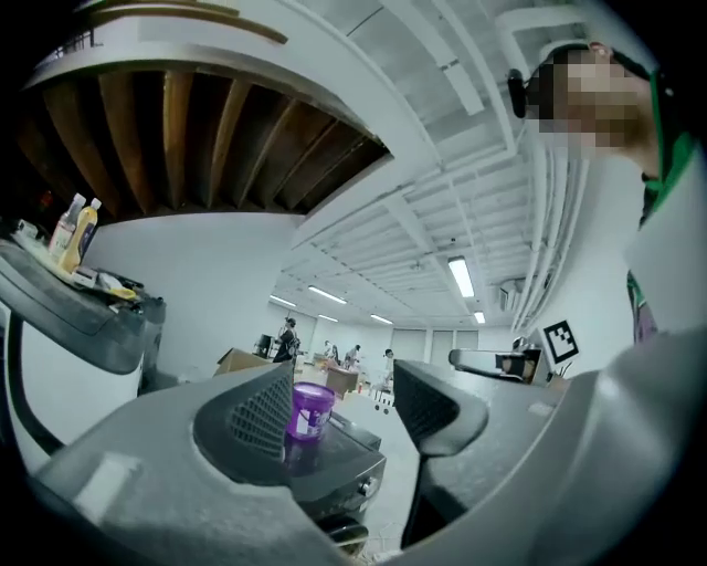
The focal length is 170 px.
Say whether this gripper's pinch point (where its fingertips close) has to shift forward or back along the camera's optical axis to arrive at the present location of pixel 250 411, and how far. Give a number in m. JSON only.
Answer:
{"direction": "back", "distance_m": 0.051}

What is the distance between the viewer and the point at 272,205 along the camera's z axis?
1.606 meters

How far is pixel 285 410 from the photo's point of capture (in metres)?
0.088

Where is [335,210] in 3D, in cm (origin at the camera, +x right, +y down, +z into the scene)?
(-17.1, -72.2, 161.7)

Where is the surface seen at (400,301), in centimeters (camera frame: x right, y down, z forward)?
(129.5, 53.3, 434.7)

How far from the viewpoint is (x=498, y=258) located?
2012 mm

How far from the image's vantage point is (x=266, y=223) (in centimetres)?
163.0

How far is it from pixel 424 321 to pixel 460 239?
13.249ft

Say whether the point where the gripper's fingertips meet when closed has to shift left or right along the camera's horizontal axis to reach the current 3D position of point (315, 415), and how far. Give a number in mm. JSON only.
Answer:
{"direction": "left", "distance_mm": 125}

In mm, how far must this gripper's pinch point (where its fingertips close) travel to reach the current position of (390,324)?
6599

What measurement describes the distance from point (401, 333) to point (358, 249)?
190.10 inches

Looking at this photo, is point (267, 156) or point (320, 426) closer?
point (320, 426)

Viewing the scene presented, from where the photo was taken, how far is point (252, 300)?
5.083 ft

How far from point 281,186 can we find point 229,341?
1514 millimetres

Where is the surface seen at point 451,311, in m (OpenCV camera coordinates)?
(2.845, 0.857, 4.340)

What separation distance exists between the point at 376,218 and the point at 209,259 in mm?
1818

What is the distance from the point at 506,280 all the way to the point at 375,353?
15.997 ft

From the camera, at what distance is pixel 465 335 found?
16.650ft

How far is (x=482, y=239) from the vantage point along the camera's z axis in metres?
1.810

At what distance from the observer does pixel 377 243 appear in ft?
7.893

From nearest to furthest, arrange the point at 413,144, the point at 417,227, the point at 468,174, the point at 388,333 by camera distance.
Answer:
the point at 413,144
the point at 468,174
the point at 417,227
the point at 388,333

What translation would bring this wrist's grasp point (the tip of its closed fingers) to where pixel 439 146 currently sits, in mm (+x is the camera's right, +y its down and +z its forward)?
(576, -960, 753)

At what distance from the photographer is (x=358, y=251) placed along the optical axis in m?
2.710

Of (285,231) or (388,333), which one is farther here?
(388,333)

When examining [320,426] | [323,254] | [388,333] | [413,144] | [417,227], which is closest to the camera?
[320,426]

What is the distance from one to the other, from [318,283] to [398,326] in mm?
3788
